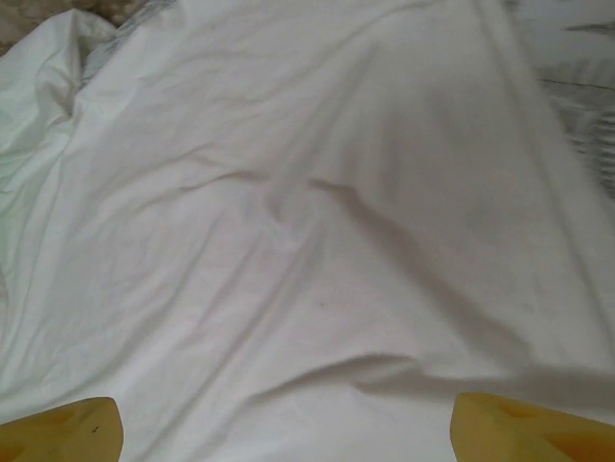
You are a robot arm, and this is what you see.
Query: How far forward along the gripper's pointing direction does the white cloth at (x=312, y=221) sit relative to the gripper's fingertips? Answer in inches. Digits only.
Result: 6.9
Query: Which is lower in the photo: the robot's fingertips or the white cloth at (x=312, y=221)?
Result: the robot's fingertips
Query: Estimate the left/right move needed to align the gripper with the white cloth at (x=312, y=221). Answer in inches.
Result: 0.8 to the right
